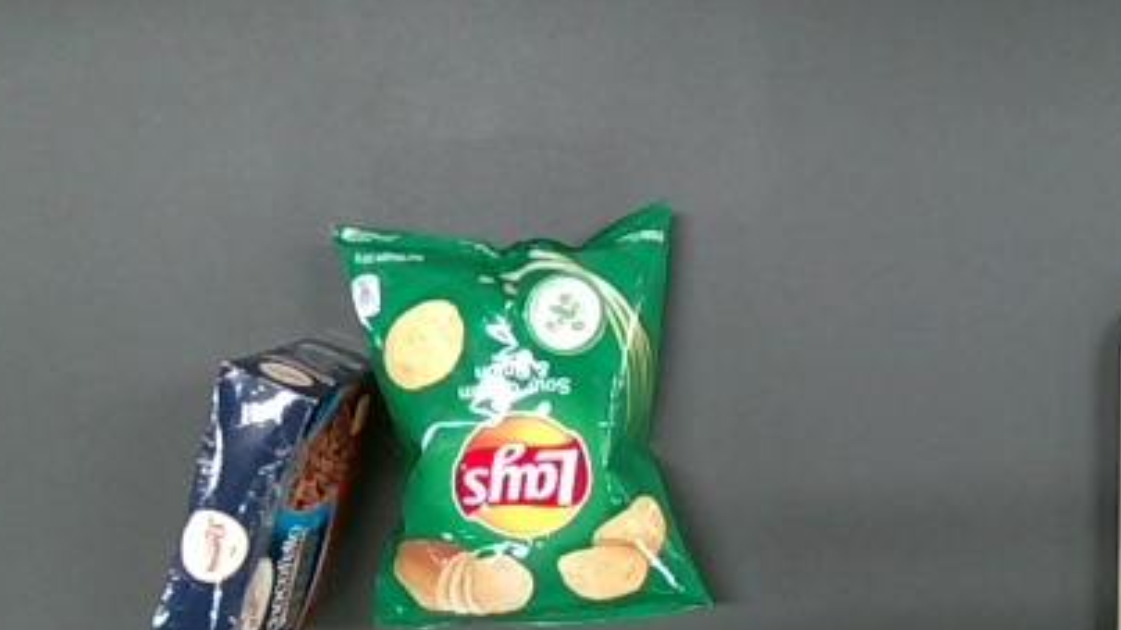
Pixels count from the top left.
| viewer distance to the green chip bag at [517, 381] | 496 mm |
